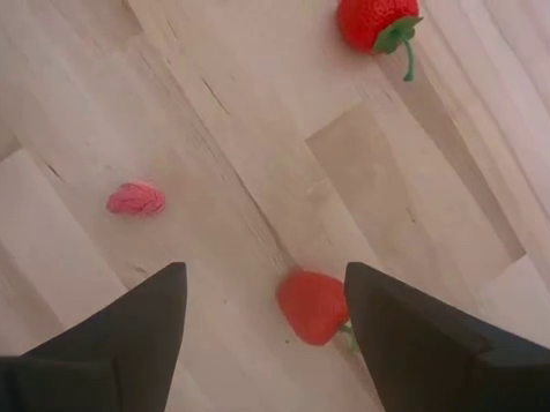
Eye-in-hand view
<question>Does a 0.03 m opening suffice to grasp the red strawberry at pixel (310, 294) across its width?</question>
<answer>No</answer>
